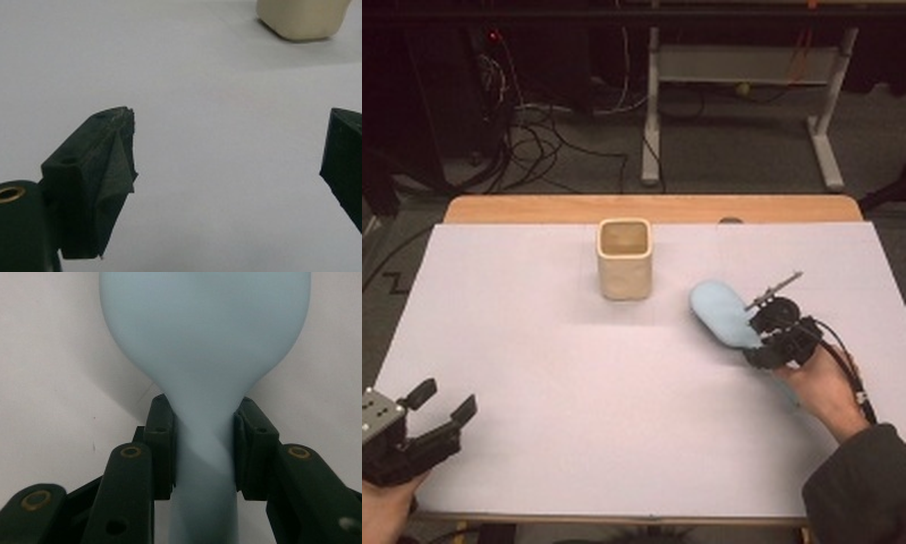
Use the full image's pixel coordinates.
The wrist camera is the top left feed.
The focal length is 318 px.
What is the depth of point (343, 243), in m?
0.17
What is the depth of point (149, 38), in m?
0.31
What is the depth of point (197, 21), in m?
0.36
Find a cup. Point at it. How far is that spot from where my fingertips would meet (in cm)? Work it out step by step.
Where the fingertips would meet: pixel (227, 137), depth: about 10.8 cm
Cup: pixel (305, 3), depth: about 31.2 cm
Forward = object depth - fingertip depth = 31.2 - 10.8 = 20.4 cm
Right of the fingertips: about 8.7 cm
Down from the fingertips: about -14.1 cm
Straight-line distance = sqrt(forward^2 + right^2 + down^2) = sqrt(20.4^2 + 8.7^2 + (-14.1)^2) = 26.3 cm
